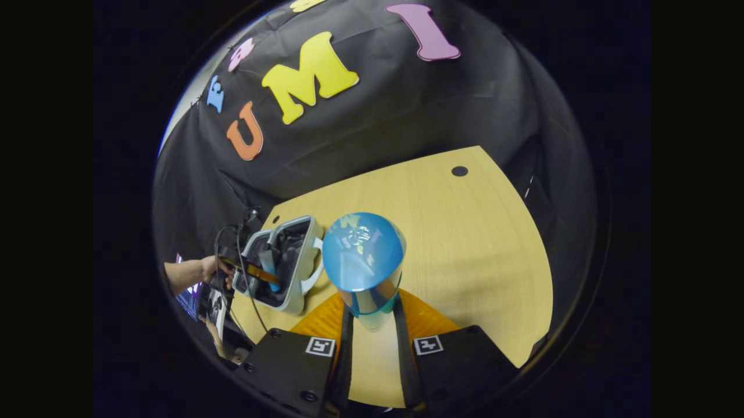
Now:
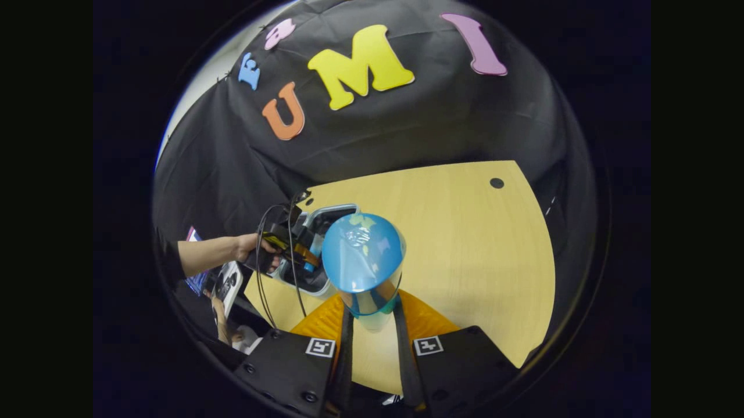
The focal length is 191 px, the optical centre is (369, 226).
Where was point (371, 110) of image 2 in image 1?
[321, 118]
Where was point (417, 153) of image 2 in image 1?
[373, 155]
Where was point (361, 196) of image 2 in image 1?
[321, 206]
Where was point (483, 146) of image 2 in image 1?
[441, 136]
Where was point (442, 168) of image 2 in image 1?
[401, 166]
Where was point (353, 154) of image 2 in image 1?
[312, 165]
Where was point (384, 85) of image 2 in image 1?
[330, 91]
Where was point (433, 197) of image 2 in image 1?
[394, 196]
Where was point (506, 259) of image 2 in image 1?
[480, 249]
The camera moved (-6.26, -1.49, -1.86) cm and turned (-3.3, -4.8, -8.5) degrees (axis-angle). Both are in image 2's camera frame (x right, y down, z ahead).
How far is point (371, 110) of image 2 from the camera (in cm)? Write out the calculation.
Match in image 1: (321, 118)
Lens distortion: too large to triangulate
Depth by eye ≈ 56.7 cm
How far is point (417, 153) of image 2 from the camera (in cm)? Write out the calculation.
Match in image 1: (373, 155)
Lens distortion: too large to triangulate
Depth by eye ≈ 66.9 cm
